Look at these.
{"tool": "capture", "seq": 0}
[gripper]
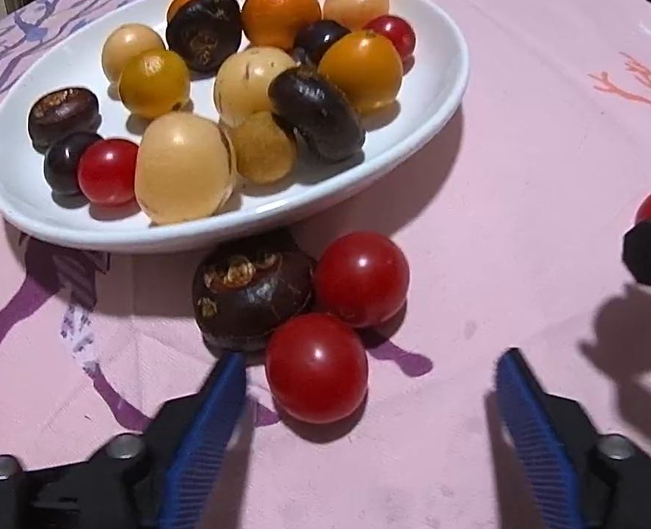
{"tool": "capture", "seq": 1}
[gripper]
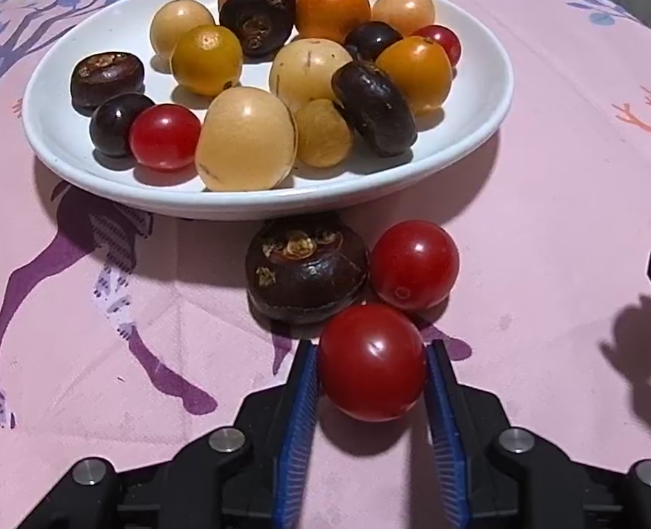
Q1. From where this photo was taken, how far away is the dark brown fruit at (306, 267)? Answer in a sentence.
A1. The dark brown fruit at (306, 267) lies at roughly 14.0 centimetres from the camera.

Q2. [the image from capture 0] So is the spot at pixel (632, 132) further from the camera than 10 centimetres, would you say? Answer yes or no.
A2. yes

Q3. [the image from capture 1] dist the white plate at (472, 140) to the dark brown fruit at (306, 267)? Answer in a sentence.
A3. The segment joining the white plate at (472, 140) and the dark brown fruit at (306, 267) has a length of 7.8 centimetres.

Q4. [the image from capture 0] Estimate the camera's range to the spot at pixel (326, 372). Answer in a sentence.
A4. The spot at pixel (326, 372) appears at a camera distance of 11.7 centimetres.

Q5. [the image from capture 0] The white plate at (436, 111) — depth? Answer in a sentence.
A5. From where the picture was taken, the white plate at (436, 111) is about 16.1 centimetres away.

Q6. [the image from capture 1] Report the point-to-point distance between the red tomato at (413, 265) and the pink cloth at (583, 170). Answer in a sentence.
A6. The pink cloth at (583, 170) lies at a distance from the red tomato at (413, 265) of about 13.1 centimetres.

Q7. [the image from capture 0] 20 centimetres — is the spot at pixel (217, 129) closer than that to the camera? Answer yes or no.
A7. yes

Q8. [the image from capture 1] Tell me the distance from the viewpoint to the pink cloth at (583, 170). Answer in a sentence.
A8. The depth of the pink cloth at (583, 170) is 20.2 centimetres.

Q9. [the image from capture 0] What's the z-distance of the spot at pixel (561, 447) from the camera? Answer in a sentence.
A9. Relative to the camera, the spot at pixel (561, 447) sits at a depth of 7.3 centimetres.

